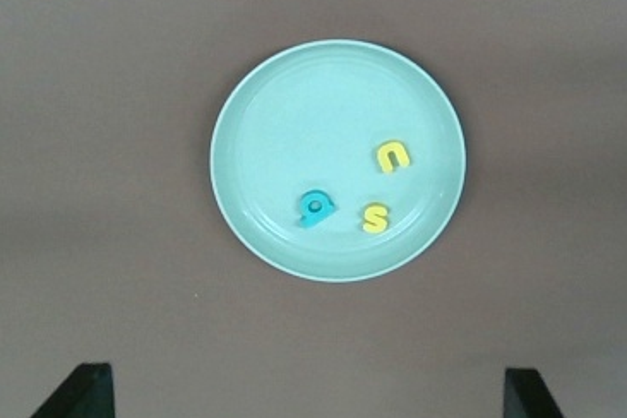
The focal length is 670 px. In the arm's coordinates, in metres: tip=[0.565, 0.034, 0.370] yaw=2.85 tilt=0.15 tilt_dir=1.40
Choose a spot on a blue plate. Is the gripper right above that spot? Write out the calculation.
Blue plate: at (338, 148)
Spot straight below the gripper: (331, 94)
Gap right in the image ≈ 0.005 m
Gap up in the image ≈ -0.044 m
Image right, in the arm's axes = (cos(yaw), sin(yaw)) = (cos(2.85), sin(2.85)) = (-0.958, 0.287)
Image up, in the arm's axes = (-sin(yaw), cos(yaw)) = (-0.287, -0.958)
Move = gap right × image right + gap up × image up = 0.005 × (-0.958, 0.287) + (-0.044) × (-0.287, -0.958) = (0.008, 0.044) m
Target = tip + move = (0.565, 0.034) + (0.008, 0.044) = (0.573, 0.078) m
Distance to move = √(0.008² + 0.044²) = 0.045 m
Lined up (within 0.02 m)? 0.045 ≥ 0.02, so no
